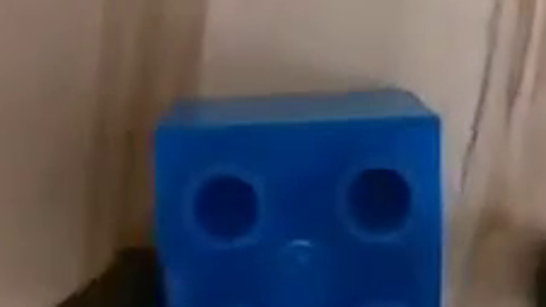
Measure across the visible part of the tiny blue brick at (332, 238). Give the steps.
Actual size ≈ 2.9 cm
Edges: (158, 246), (441, 234)
Size in pixels = √((441 - 158)² + (246 - 234)²) = 283 px
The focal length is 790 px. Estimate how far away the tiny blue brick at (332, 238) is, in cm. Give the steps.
Depth = focal length · actual size / size in pixels = 790 · 2.9 / 283 = 8.1 cm
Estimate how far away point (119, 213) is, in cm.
9.9
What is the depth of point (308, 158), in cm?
7.8
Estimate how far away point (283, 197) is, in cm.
7.9
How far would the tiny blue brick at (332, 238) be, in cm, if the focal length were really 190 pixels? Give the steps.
Depth = focal length · actual size / size in pixels = 190 · 2.9 / 283 = 1.9 cm
